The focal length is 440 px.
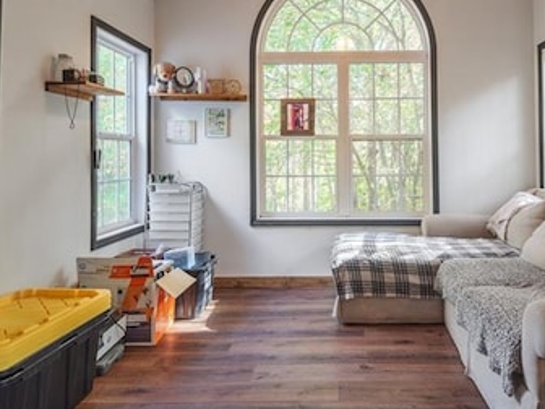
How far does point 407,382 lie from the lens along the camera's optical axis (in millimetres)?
2314

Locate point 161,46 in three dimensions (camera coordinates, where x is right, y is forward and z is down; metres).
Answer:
(-0.96, 3.96, -1.41)

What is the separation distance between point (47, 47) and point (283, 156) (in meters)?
2.00

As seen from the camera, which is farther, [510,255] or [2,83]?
[510,255]

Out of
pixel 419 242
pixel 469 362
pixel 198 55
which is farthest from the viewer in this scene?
pixel 198 55

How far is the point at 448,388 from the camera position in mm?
2220

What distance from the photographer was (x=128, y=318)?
9.73 feet

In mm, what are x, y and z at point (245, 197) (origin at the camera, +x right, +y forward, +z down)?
(-208, 4016, -84)

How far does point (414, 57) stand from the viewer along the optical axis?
372cm

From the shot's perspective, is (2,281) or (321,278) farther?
(321,278)

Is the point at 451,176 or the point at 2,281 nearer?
the point at 2,281

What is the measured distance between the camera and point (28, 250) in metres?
2.62

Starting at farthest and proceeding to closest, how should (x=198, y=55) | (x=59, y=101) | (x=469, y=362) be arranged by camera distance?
1. (x=198, y=55)
2. (x=59, y=101)
3. (x=469, y=362)

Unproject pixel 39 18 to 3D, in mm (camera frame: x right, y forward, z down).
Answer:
(-1267, 2564, -1044)

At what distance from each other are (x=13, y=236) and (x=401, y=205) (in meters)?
2.85

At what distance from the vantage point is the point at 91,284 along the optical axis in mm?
2933

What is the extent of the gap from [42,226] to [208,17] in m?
2.22

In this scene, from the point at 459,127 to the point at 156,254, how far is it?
2664 mm

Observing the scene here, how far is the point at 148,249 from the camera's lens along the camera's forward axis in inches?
150

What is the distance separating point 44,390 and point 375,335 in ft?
5.87

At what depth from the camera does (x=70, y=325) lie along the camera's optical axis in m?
2.25

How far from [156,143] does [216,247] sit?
105 centimetres

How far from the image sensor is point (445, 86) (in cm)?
364
